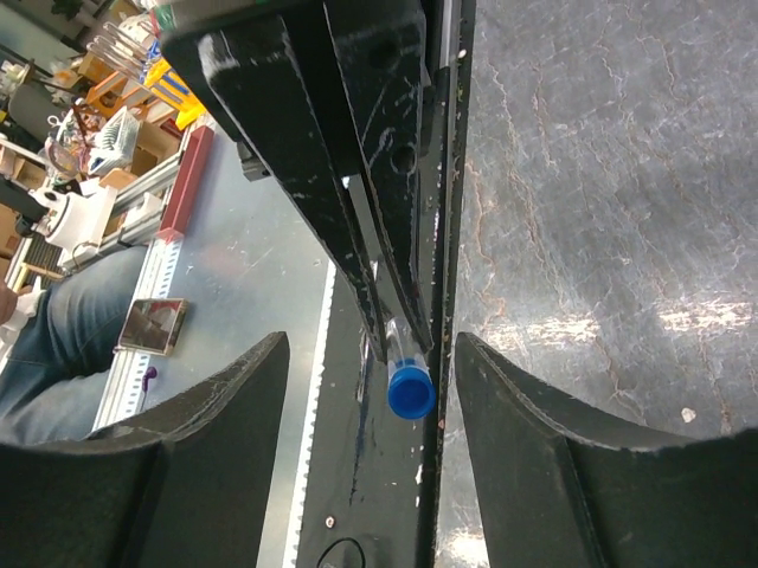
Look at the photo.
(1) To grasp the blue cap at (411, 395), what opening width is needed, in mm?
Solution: Approximately 13 millimeters.
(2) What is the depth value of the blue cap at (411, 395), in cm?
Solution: 13 centimeters.
